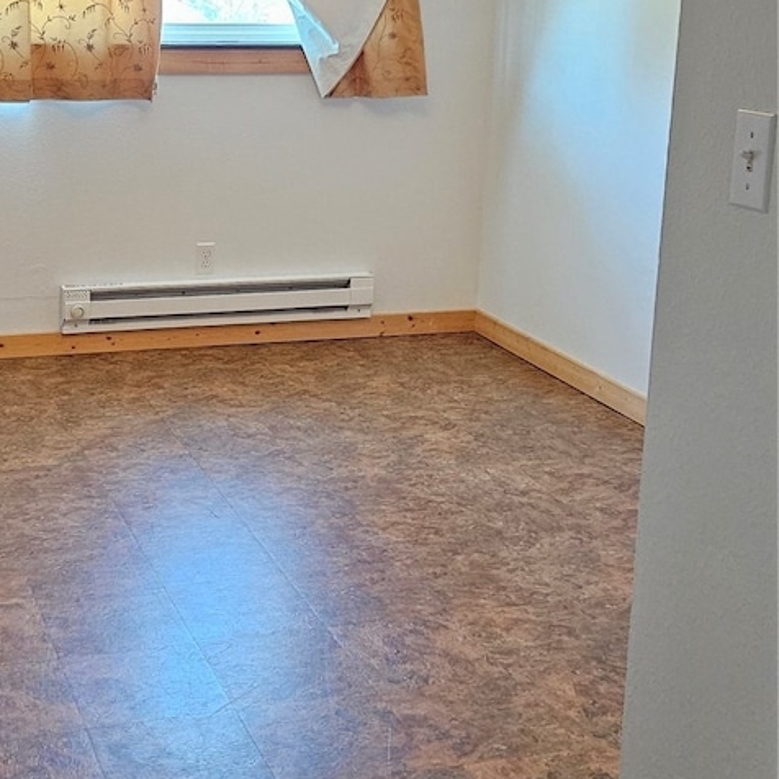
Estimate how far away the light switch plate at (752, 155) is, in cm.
164.2
